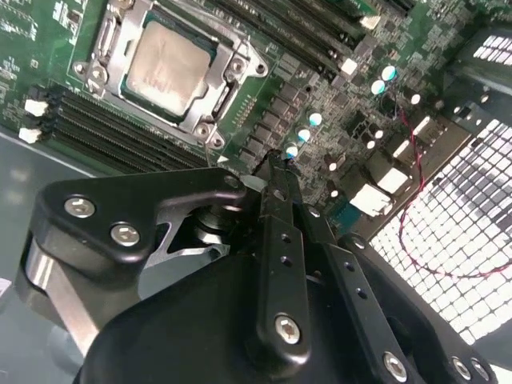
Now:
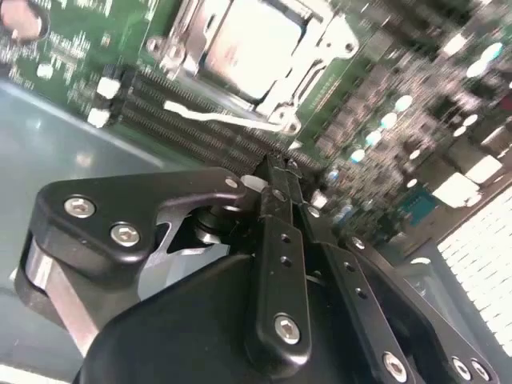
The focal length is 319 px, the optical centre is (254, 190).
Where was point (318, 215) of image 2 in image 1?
on the gripper
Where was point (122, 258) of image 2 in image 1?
on the gripper
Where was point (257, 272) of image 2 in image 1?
on the gripper
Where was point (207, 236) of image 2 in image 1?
moved
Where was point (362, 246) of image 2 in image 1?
on the gripper
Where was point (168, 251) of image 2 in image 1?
on the gripper
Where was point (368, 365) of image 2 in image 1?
on the gripper
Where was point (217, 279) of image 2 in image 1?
on the gripper
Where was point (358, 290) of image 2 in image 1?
on the gripper
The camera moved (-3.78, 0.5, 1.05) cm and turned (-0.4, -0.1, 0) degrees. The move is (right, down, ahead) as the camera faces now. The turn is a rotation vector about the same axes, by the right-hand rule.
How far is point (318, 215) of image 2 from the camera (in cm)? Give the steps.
In image 1: it moves with the camera, so can't triangulate
Estimated depth ≈ 12.2 cm
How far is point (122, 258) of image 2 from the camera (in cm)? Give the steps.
In image 1: it moves with the camera, so can't triangulate
Estimated depth ≈ 6.5 cm
